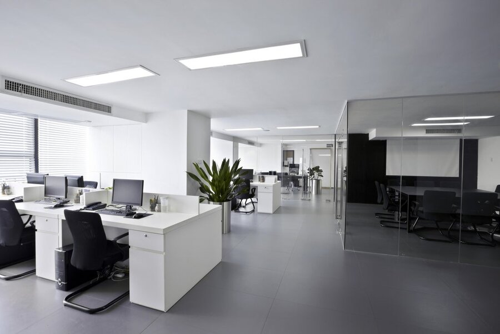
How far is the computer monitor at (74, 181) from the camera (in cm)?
420.7
